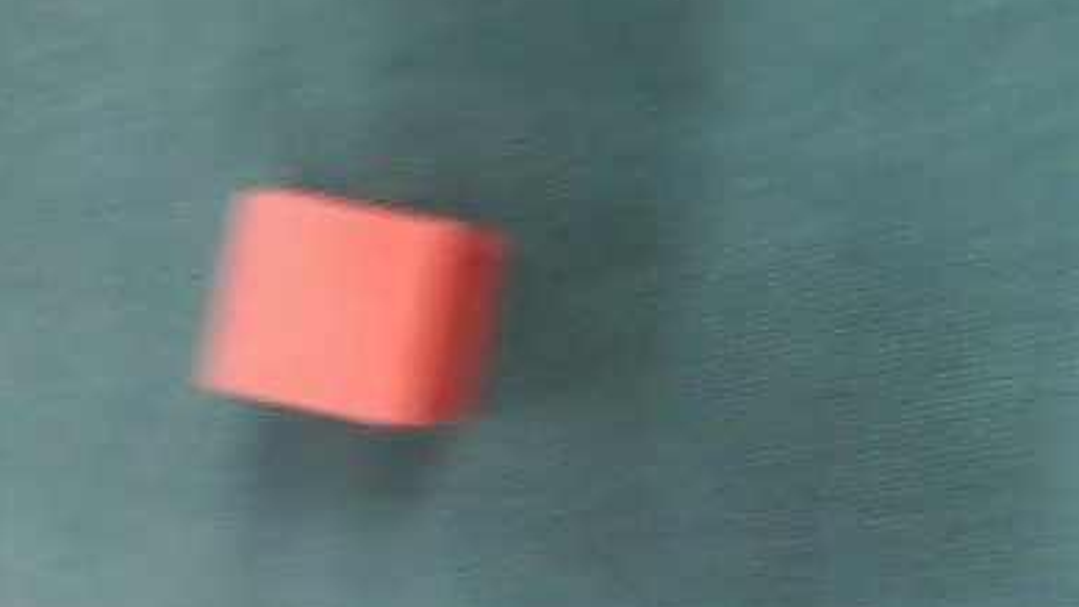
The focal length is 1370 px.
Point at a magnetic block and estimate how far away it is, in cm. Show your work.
Position in the image: (350, 311)
Opposite edges: (332, 415), (372, 205)
Span in the image = √((372 - 332)² + (415 - 205)²) = 214 px
True span ≈ 3.5 cm
Depth = focal length · true span / span in the image = 1370 · 3.5 / 214 = 22.4 cm
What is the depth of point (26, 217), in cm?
26.9
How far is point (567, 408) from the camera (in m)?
0.25
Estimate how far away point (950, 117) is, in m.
0.24
